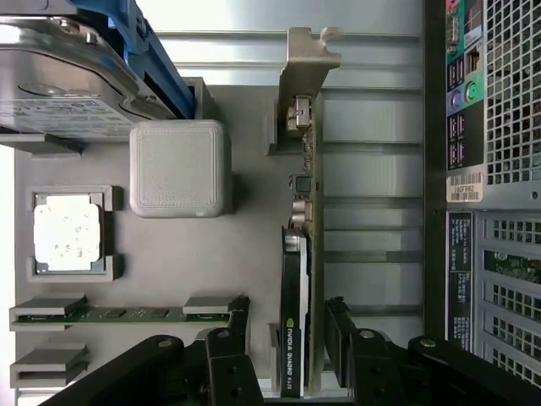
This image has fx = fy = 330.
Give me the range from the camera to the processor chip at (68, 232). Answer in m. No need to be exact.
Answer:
0.22m
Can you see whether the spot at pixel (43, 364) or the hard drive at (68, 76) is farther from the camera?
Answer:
the spot at pixel (43, 364)
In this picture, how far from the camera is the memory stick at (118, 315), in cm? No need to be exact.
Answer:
22cm
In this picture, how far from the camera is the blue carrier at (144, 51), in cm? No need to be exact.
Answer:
11cm
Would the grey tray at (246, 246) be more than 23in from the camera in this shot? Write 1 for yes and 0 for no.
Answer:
0
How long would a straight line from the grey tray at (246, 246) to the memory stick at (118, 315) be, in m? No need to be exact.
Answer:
0.09m
